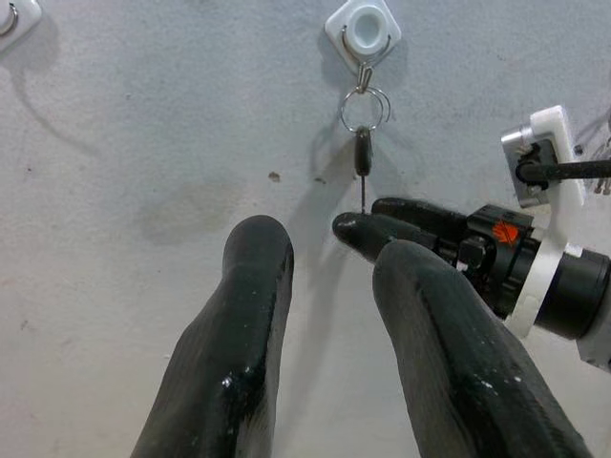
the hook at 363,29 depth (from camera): 9.8 in
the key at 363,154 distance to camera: 11.0 in
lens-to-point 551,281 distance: 7.5 in
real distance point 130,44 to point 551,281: 10.5 in
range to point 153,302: 11.9 in
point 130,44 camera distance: 9.0 in
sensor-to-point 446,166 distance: 11.9 in
